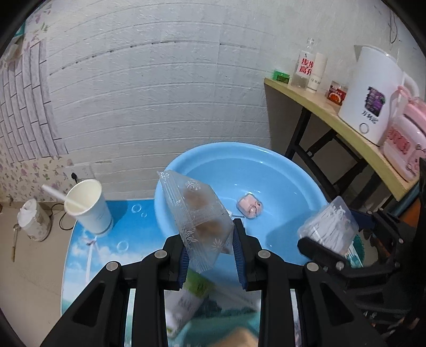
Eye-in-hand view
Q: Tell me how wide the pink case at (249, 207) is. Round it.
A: 5 cm.
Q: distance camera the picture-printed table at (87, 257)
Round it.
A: 20 cm.
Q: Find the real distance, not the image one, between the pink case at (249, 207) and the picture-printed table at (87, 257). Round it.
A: 30 cm.
